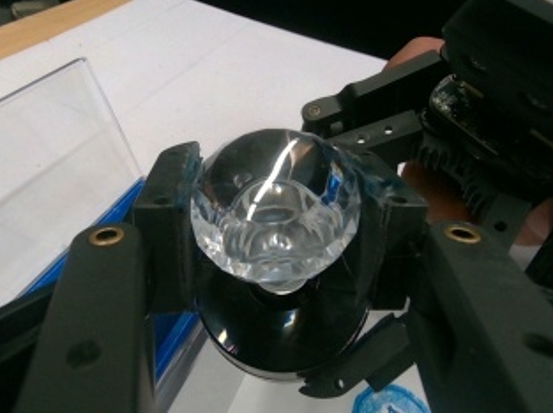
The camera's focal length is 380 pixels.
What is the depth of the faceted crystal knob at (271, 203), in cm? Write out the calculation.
Real size ≈ 3.9 cm
Opposite edges: (205, 162), (344, 249)
Size in the image = √((344 − 205)² + (249 − 162)²) = 164 px
Distance from the camera = focal length × real size ÷ size in the image = 380 × 3.9 ÷ 164 = 9.0 cm
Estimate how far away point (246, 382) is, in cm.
19.1
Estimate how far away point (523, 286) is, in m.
0.06
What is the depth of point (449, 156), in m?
0.14
